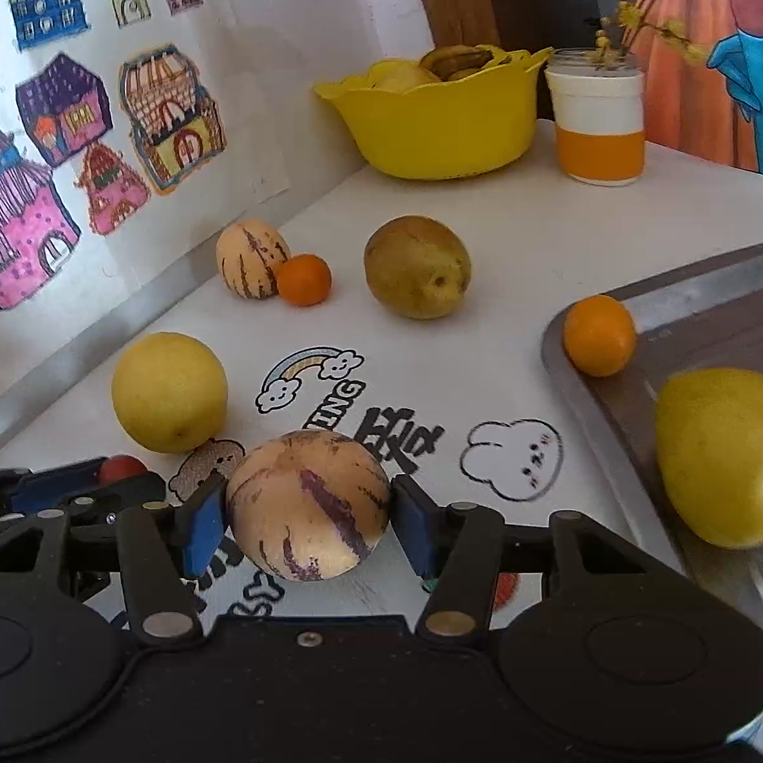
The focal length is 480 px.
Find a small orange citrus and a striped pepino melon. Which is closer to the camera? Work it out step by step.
Small orange citrus: at (599, 337), depth: about 17.0 cm
Striped pepino melon: at (252, 250), depth: about 29.5 cm
Comparison: 17.0 < 29.5
Answer: small orange citrus
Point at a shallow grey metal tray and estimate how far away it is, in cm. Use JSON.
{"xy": [682, 334], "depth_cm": 17.9}
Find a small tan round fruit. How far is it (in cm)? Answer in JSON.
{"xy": [417, 264], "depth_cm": 22.3}
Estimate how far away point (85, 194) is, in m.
0.263
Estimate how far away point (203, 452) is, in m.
0.224
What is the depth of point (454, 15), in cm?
39.3
